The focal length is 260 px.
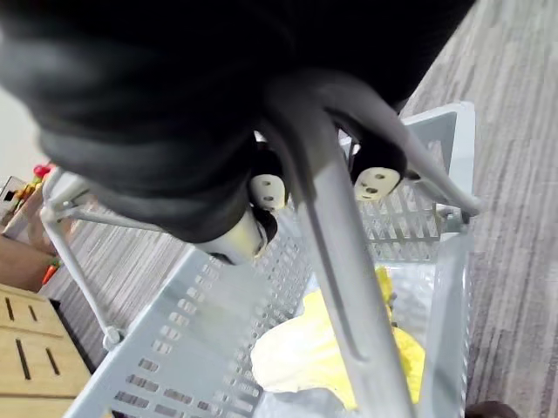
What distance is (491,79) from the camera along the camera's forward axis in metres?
0.658

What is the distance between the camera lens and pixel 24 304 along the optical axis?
3.918 feet

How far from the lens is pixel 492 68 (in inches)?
26.66

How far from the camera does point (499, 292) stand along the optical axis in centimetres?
42.6

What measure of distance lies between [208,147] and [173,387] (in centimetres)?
29.2

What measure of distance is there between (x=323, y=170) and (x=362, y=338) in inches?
1.80

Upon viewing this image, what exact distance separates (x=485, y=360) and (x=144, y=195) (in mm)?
526

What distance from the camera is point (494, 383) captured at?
371 millimetres

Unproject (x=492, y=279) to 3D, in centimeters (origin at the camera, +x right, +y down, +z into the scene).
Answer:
(36.9, 10.2, 44.0)

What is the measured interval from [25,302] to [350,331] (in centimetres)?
166.8

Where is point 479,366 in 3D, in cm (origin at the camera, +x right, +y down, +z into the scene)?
(31.1, 22.1, 39.1)

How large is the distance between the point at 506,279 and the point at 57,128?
58.2cm

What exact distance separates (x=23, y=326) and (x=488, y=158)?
5.290 ft

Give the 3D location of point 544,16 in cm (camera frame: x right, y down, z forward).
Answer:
(73.9, -55.1, 67.6)

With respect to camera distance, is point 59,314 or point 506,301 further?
point 59,314

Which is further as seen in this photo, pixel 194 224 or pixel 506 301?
pixel 506 301

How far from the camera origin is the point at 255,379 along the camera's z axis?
0.322 meters

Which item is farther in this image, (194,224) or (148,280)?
(148,280)

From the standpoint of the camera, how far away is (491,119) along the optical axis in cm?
60.0

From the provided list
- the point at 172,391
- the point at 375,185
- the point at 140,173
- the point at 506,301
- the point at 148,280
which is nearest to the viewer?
the point at 140,173

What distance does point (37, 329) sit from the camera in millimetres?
1061

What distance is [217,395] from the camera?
1.006 feet

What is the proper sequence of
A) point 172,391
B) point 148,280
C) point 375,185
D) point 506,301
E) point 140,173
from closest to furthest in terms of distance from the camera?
point 140,173 → point 375,185 → point 172,391 → point 506,301 → point 148,280
